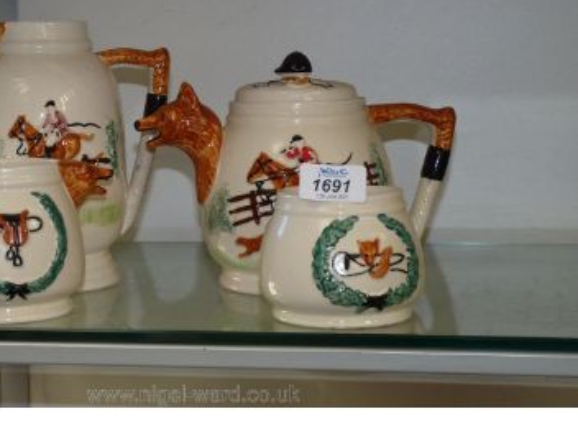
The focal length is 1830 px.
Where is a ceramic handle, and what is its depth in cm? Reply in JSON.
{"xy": [151, 106], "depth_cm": 139.7}
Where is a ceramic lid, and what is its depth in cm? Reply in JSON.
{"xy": [296, 86], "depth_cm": 132.0}
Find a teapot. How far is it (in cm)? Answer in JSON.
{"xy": [279, 155], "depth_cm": 130.2}
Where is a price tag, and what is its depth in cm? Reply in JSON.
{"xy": [332, 183], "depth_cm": 121.8}
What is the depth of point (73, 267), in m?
1.254
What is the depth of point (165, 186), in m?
1.575
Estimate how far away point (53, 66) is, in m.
1.340
